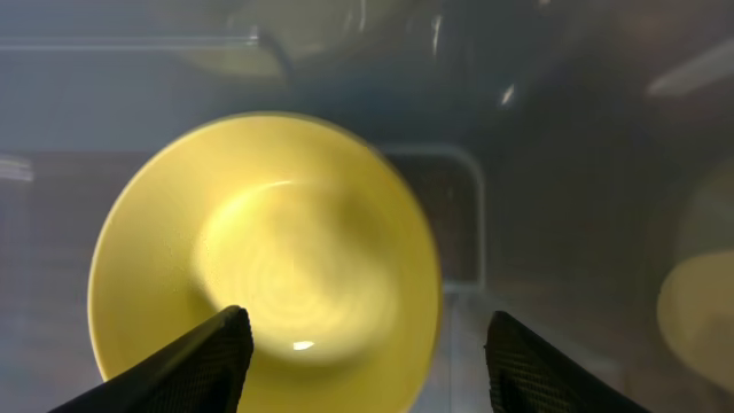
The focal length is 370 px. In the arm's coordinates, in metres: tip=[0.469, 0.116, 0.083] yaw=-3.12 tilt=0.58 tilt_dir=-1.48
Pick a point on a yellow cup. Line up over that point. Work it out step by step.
Yellow cup: pixel (266, 219)
Spot straight below the gripper: (371, 303)
Offset right in the picture ≈ -0.045 m
Offset up in the picture ≈ 0.038 m
Picture right, in the arm's axes = (cos(yaw), sin(yaw)) = (cos(-3.12), sin(-3.12)) = (-1.000, -0.022)
Picture up, in the arm's axes = (-sin(yaw), cos(yaw)) = (0.022, -1.000)
Move = offset right × picture right + offset up × picture up = -0.045 × (-1.000, -0.022) + 0.038 × (0.022, -1.000) = (0.046, -0.037) m
Target = tip + move = (0.469, 0.116) + (0.046, -0.037) = (0.515, 0.079) m
Distance to move = √(0.046² + (-0.037)²) = 0.059 m
Lined up before the move (within 0.02 m)? 0.059 ≥ 0.02, so no
